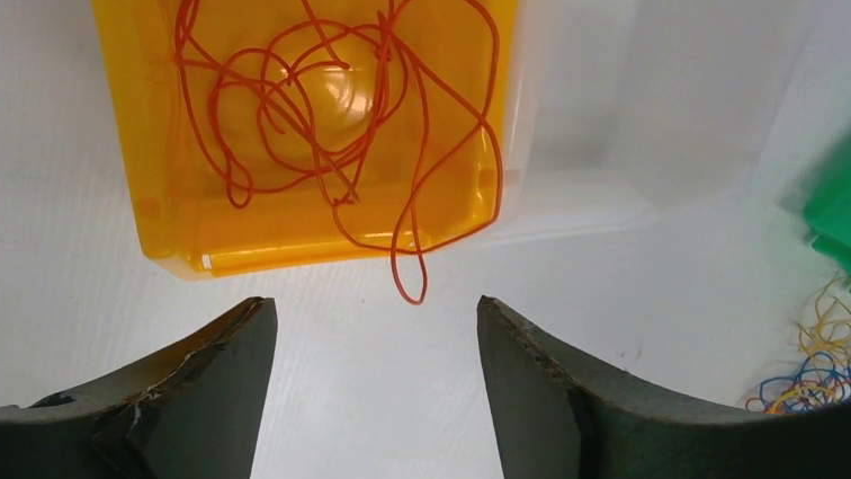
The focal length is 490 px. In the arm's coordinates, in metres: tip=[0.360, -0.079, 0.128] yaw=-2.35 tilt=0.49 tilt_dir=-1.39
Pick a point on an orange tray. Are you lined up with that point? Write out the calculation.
Orange tray: pixel (139, 141)
Where the gripper would land: (326, 210)
Gap right in the picture: about -0.061 m
Gap up in the picture: about 0.048 m
Picture right, in the arm's axes = (cos(yaw), sin(yaw)) = (cos(-2.35), sin(-2.35)) = (-0.703, -0.711)
Picture up, in the arm's axes = (-sin(yaw), cos(yaw)) = (0.711, -0.703)
Move = gap right * picture right + gap up * picture up = -0.061 * (-0.703, -0.711) + 0.048 * (0.711, -0.703) = (0.077, 0.010) m
Target = tip + move = (0.360, -0.079) + (0.077, 0.010) = (0.437, -0.069) m
Distance to move = sqrt(0.077^2 + 0.010^2) = 0.078 m
Lined up (within 0.02 m)? 0.078 >= 0.02, so no
